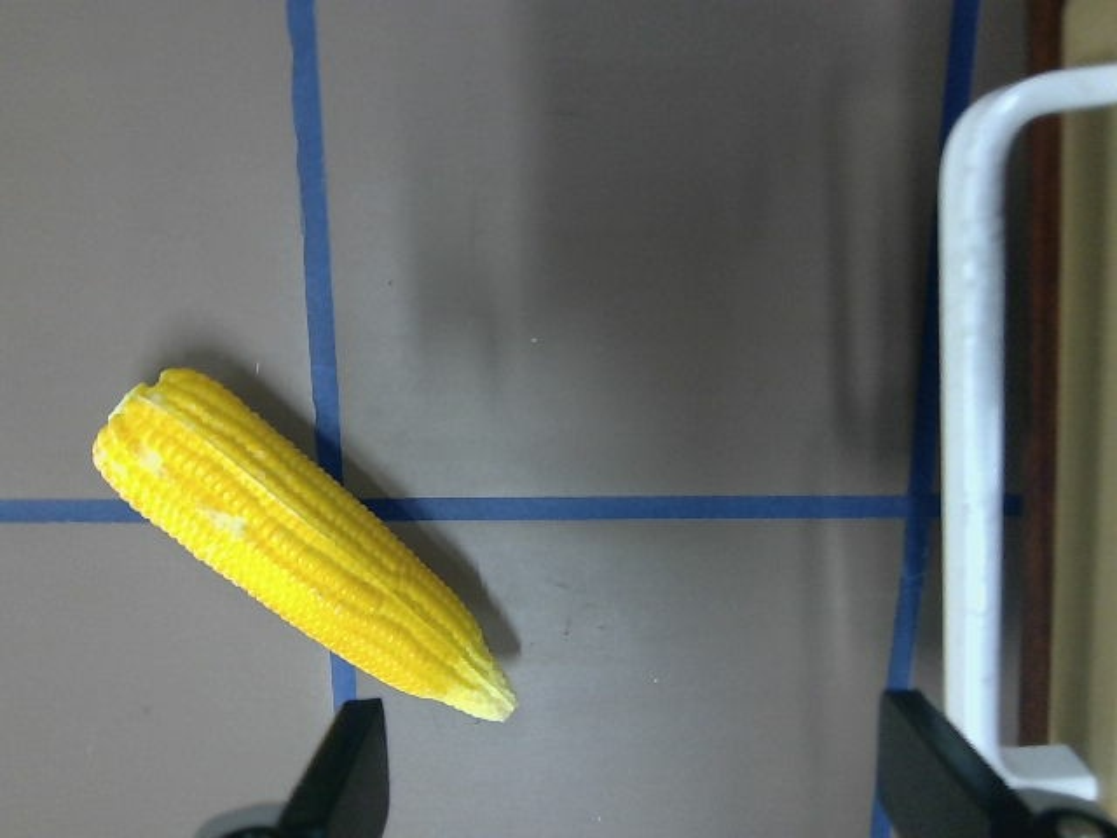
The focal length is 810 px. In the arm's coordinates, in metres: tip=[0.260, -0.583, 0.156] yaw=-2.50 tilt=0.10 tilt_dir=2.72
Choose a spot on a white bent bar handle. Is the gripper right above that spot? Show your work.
White bent bar handle: at (971, 187)
Spot straight below the gripper: (574, 476)
Error right in the picture ≈ 0.075 m
Error up in the picture ≈ 0.102 m
Picture right, in the arm's axes = (cos(yaw), sin(yaw)) = (cos(-2.50), sin(-2.50)) = (-0.801, -0.598)
Picture up, in the arm's axes = (-sin(yaw), cos(yaw)) = (0.598, -0.801)
Move = error right * picture right + error up * picture up = 0.075 * (-0.801, -0.598) + 0.102 * (0.598, -0.801) = (0.001, -0.127) m
Target = tip + move = (0.260, -0.583) + (0.001, -0.127) = (0.261, -0.710) m
Distance to move = sqrt(0.001^2 + (-0.127)^2) = 0.127 m
Lined up (within 0.02 m)? 0.127 >= 0.02, so no
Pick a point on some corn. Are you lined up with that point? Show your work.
Corn: at (184, 453)
Spot straight below the gripper: (574, 476)
Error right in the picture ≈ -0.134 m
Error up in the picture ≈ 0.026 m
Picture right, in the arm's axes = (cos(yaw), sin(yaw)) = (cos(-2.50), sin(-2.50)) = (-0.801, -0.598)
Picture up, in the arm's axes = (-sin(yaw), cos(yaw)) = (0.598, -0.801)
Move = error right * picture right + error up * picture up = -0.134 * (-0.801, -0.598) + 0.026 * (0.598, -0.801) = (0.123, 0.059) m
Target = tip + move = (0.260, -0.583) + (0.123, 0.059) = (0.383, -0.524) m
Distance to move = sqrt(0.123^2 + 0.059^2) = 0.136 m
Lined up (within 0.02 m)? 0.136 >= 0.02, so no
